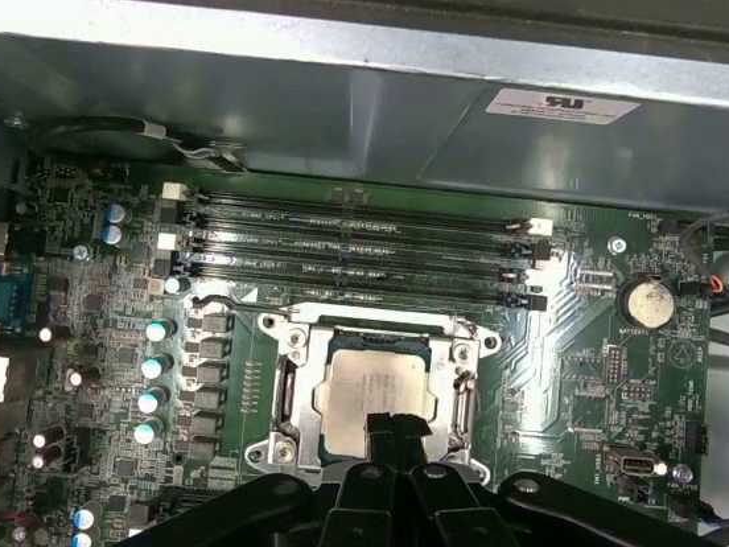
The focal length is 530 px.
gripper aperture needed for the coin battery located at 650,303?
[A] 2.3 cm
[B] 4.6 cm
A
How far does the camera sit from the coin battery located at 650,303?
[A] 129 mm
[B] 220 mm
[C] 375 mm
B
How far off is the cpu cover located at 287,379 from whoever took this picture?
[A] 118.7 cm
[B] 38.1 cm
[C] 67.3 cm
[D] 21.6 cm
D
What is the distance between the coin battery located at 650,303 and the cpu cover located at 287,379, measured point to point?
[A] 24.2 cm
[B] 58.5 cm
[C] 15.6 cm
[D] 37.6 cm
C
